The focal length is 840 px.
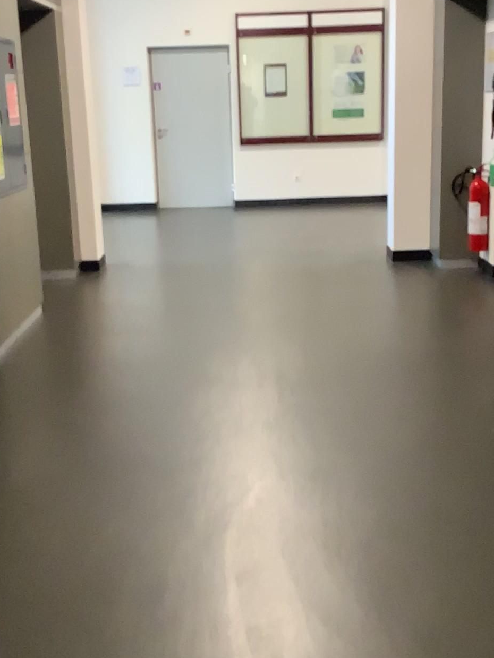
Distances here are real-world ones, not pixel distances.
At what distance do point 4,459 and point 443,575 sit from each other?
5.90 feet

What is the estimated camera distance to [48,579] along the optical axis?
258 centimetres

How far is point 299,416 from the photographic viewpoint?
12.4 ft

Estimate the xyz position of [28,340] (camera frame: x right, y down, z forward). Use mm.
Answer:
(-1302, 67, 5017)

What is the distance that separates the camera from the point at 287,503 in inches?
117

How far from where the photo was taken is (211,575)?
2579 millimetres

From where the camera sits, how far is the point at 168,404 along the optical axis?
395cm

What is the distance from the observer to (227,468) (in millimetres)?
3273

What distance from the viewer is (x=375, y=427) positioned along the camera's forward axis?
3.62 meters

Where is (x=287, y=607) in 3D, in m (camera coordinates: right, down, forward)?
(0.11, 0.78, 2.42)

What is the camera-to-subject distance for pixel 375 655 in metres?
2.21

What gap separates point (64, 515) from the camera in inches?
116

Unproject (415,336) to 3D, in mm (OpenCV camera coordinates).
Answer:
(984, 42, 4915)
